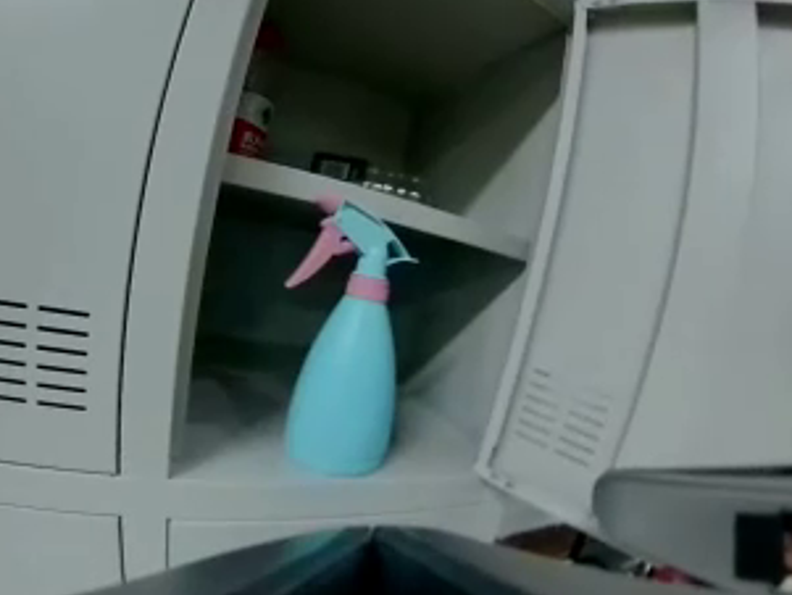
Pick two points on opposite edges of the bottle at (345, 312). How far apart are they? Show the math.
Actual size ~ 19.4 cm
Endpoints: (326, 474), (359, 207)
Apparent size = sqrt((359 - 326)**2 + (474 - 207)**2) = 269 px
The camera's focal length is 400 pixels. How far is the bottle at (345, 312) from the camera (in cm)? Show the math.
Depth = focal length * actual size / apparent size = 400 * 19.4 / 269 = 28.8 cm
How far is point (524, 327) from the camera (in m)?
0.299
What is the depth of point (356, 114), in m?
0.588
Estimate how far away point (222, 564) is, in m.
0.078
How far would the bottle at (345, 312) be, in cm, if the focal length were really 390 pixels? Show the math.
Depth = focal length * actual size / apparent size = 390 * 19.4 / 269 = 28.1 cm
